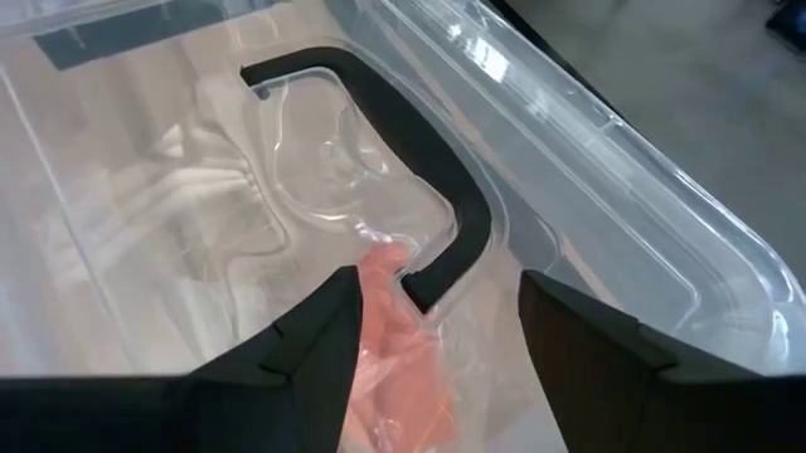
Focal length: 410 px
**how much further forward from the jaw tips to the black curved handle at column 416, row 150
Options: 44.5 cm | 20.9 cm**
20.9 cm

